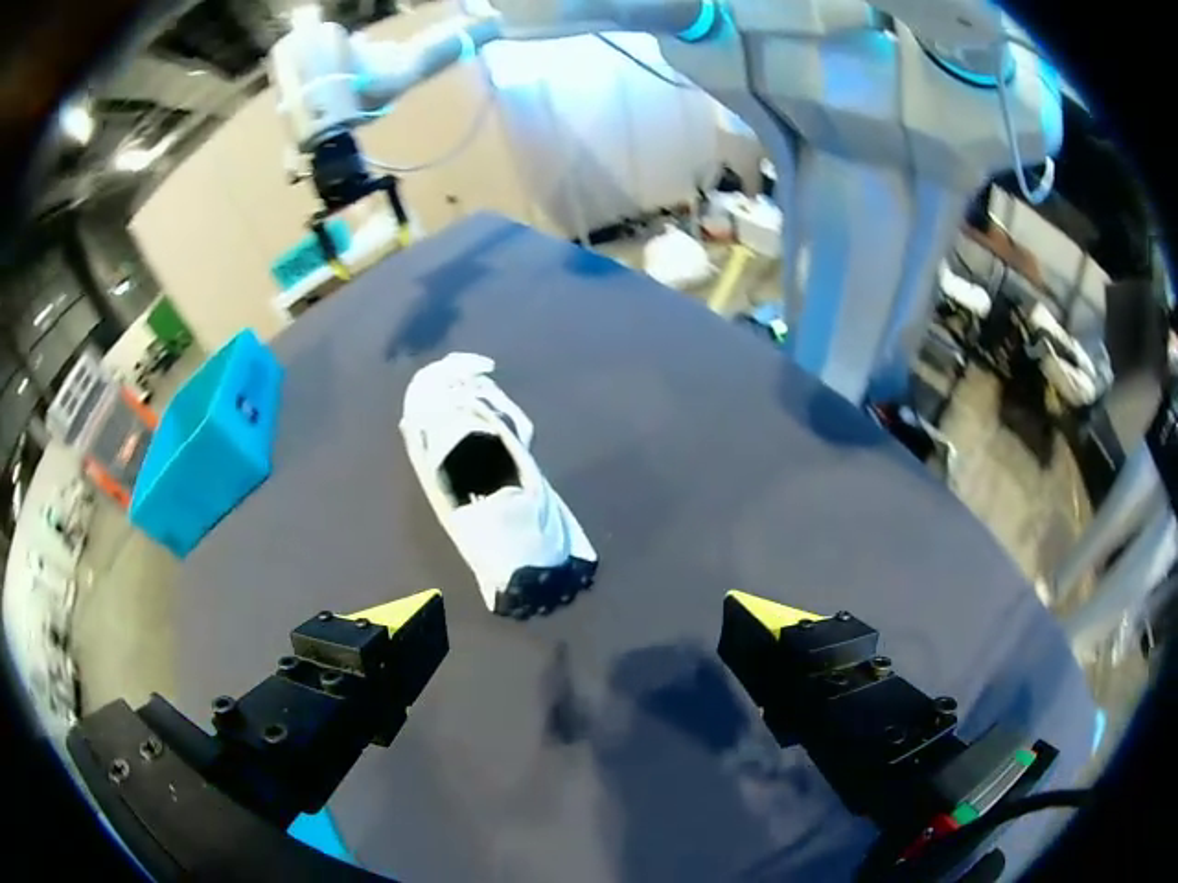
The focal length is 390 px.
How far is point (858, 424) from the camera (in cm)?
31.8
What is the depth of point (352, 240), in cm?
141.5
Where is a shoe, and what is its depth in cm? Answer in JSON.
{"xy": [512, 528], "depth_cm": 20.6}
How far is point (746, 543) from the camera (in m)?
0.277
